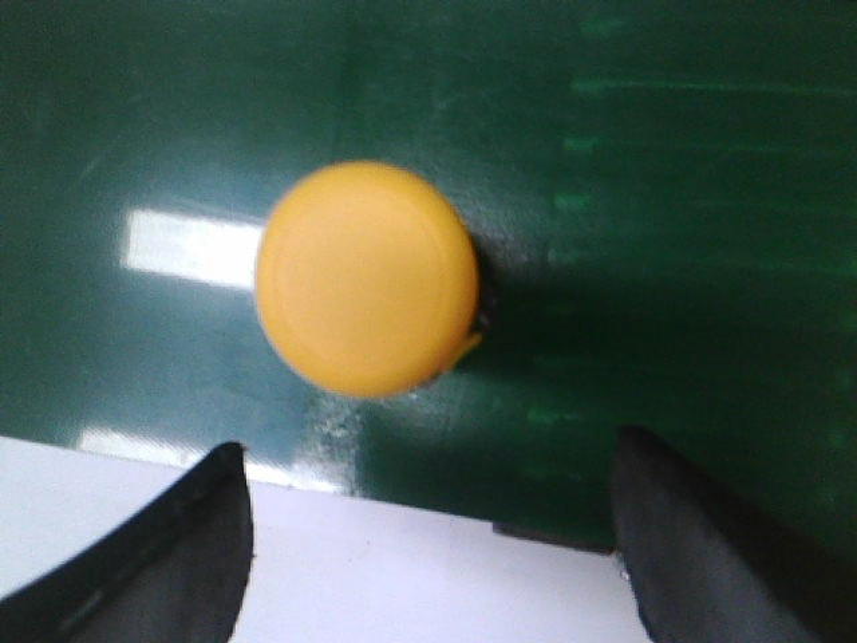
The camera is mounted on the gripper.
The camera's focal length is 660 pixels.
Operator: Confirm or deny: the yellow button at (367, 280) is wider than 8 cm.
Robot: no
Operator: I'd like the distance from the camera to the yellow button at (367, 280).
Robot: around 0.103 m
